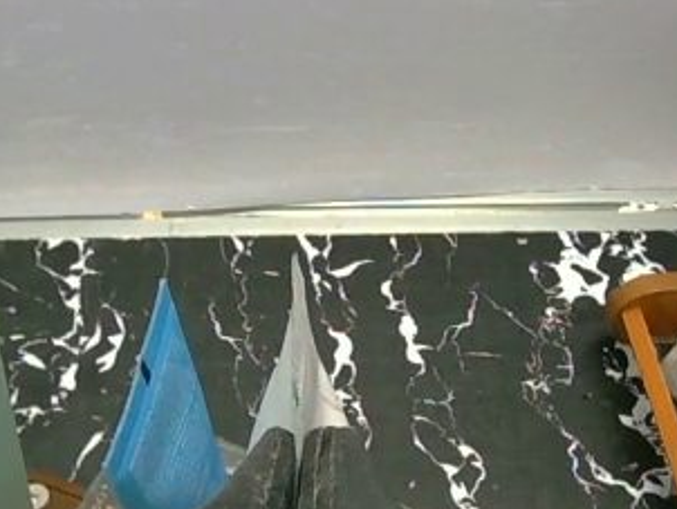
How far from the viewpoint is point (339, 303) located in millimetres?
428

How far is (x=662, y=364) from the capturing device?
15.64 inches

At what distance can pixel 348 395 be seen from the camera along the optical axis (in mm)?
392

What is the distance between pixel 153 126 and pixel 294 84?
7.5 centimetres

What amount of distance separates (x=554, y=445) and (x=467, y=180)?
17.5 cm

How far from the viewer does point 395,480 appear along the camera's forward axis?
0.363m

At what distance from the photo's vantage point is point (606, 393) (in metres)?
0.399

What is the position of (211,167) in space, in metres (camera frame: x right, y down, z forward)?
(-0.067, -0.045, 0.476)

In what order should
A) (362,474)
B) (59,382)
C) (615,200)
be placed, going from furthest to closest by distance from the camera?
(615,200)
(59,382)
(362,474)

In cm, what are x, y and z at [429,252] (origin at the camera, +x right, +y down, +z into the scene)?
(4.7, 0.0, 45.6)

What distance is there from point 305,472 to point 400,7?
0.335m

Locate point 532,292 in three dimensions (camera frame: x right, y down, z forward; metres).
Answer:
(0.097, 0.019, 0.440)

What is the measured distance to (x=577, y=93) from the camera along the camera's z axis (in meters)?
0.469

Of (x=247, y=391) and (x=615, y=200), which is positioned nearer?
(x=247, y=391)

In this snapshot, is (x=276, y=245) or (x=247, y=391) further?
(x=276, y=245)

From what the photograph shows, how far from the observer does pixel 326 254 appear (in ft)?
1.479

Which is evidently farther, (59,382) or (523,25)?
(523,25)

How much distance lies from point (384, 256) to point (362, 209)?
0.124 feet

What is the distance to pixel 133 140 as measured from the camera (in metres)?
0.460

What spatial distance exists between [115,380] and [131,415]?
217mm

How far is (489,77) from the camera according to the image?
0.457 m

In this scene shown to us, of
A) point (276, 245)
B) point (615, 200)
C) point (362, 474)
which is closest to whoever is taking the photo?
point (362, 474)
